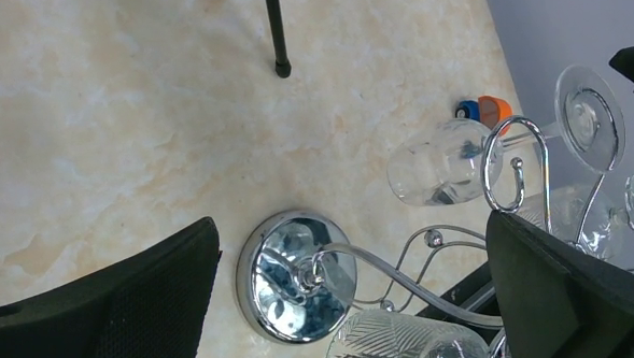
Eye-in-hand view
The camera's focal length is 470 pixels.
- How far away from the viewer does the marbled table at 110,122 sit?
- 450 mm
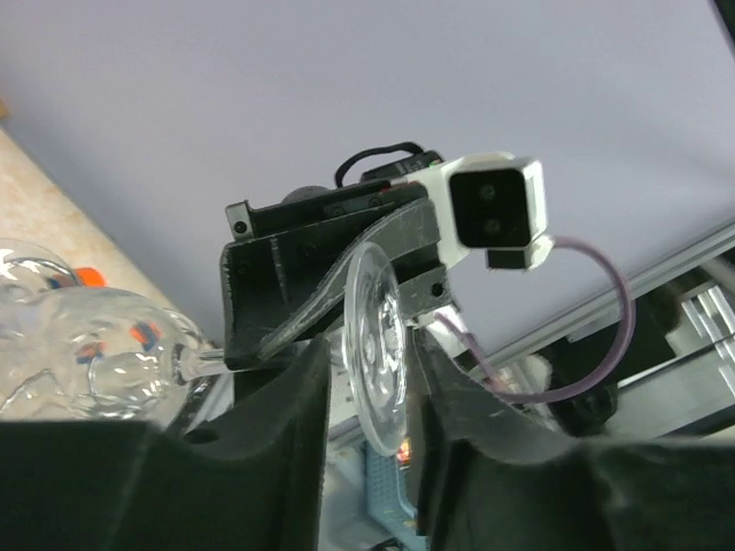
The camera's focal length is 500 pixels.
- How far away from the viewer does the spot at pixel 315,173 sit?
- 835 mm
